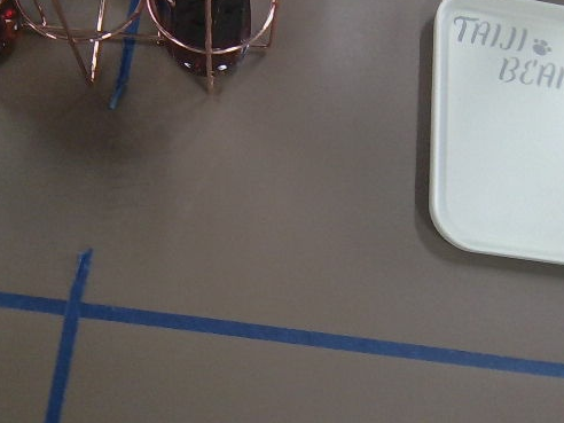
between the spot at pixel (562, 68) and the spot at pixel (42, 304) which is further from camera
the spot at pixel (562, 68)
